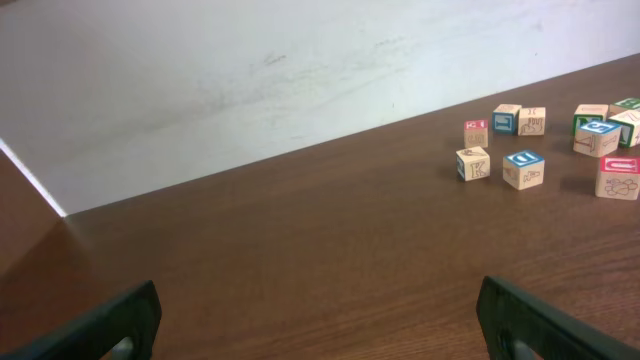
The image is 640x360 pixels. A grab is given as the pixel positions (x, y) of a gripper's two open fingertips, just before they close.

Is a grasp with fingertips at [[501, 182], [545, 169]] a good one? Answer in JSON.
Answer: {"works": true}

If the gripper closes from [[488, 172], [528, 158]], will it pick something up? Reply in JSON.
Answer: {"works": false, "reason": "slips"}

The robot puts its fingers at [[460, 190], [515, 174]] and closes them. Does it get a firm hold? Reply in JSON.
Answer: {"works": false, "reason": "misses"}

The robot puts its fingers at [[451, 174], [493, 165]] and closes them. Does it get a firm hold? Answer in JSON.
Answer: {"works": true}

